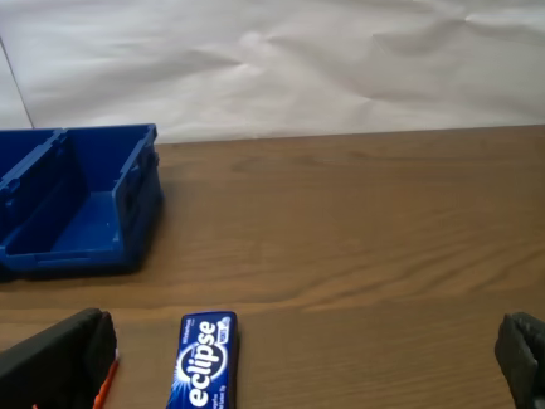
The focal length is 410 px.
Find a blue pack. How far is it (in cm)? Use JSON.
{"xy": [204, 376], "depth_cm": 25.2}
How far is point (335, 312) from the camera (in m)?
0.327
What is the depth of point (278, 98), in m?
0.594
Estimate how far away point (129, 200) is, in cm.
36.0
